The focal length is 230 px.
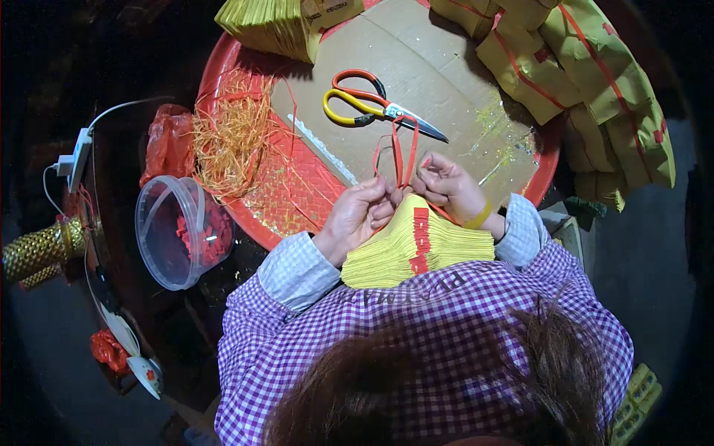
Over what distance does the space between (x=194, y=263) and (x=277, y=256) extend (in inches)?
6.30

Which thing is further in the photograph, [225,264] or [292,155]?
[225,264]

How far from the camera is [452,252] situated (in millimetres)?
246

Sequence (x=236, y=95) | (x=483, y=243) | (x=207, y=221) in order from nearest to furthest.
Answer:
(x=483, y=243) → (x=236, y=95) → (x=207, y=221)

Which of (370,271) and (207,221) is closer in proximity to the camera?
(370,271)

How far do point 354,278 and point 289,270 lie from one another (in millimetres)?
93

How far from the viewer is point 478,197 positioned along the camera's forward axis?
25.2 cm

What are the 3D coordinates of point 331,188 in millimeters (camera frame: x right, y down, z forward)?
(-35, -59, 396)

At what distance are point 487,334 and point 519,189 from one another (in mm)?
315

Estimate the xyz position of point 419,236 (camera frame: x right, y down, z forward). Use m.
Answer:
(0.076, 0.016, 0.253)

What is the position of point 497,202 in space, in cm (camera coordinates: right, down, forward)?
(25.4, -3.5, 34.4)

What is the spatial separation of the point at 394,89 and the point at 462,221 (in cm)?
25.0

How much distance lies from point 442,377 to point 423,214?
172 millimetres

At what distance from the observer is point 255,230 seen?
43.0 cm

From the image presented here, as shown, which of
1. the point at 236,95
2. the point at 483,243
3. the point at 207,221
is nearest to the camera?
the point at 483,243

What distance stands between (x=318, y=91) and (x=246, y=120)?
149 mm

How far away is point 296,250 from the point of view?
0.306 m

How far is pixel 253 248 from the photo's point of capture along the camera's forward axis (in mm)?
451

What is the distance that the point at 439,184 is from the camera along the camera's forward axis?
10.96 inches

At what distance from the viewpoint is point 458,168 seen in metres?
0.275

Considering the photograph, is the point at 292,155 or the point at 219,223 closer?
the point at 292,155

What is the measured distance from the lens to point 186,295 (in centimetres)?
46.6

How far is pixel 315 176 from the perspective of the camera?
400 millimetres
